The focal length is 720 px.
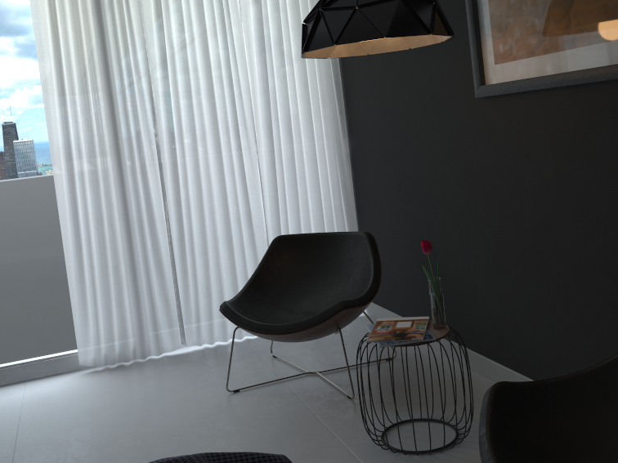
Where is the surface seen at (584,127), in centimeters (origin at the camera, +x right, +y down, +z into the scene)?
(99, -37, 258)

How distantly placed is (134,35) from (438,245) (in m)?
2.16

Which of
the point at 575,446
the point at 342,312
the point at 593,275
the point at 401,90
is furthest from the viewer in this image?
the point at 401,90

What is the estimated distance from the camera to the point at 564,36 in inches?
102

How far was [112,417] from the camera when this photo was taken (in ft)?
11.7

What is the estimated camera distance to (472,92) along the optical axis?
324 centimetres

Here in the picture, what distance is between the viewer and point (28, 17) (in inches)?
163

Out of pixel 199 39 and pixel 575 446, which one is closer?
pixel 575 446

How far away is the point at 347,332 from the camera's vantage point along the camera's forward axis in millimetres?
4521

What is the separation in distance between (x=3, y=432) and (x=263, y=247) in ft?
5.91

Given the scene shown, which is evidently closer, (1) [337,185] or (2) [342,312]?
(2) [342,312]

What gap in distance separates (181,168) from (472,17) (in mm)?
2071

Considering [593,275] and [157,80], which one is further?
[157,80]

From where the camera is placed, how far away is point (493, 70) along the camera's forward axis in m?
3.04

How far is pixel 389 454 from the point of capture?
287cm

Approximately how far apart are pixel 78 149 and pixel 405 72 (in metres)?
1.93

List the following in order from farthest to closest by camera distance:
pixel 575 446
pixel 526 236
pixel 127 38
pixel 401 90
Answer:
pixel 127 38 > pixel 401 90 > pixel 526 236 > pixel 575 446

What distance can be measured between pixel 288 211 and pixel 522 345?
1.92m

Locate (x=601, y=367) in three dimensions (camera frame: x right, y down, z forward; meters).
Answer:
(0.89, 0.41, 2.24)

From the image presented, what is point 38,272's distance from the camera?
170 inches

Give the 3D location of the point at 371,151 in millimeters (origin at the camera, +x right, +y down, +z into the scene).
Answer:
(383, -491, 4401)

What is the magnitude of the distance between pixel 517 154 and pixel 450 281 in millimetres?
948

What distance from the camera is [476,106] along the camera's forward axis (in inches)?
127
